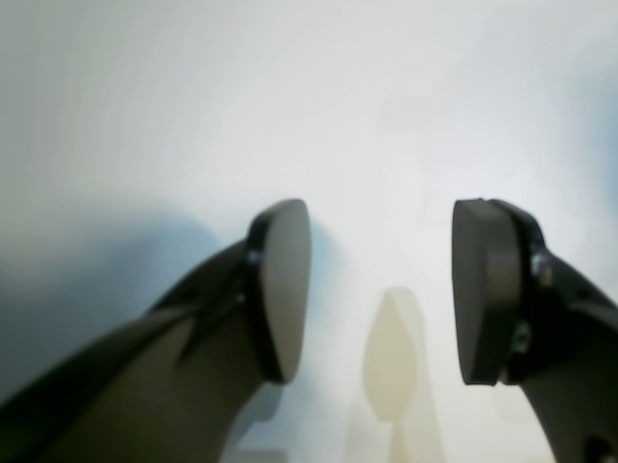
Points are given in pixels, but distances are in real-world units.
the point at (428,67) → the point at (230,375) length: 0.151 meters
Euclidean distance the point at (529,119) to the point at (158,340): 0.163 meters
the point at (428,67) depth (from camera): 0.181 meters
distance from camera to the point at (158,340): 0.072 meters
